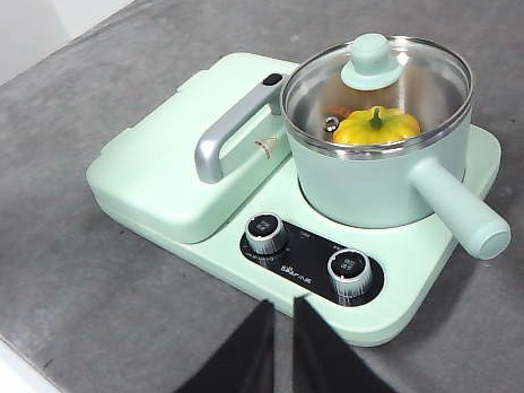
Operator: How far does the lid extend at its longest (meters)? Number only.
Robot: 0.151
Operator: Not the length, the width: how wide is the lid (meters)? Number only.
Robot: 0.095
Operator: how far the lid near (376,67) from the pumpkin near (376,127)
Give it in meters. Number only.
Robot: 0.065
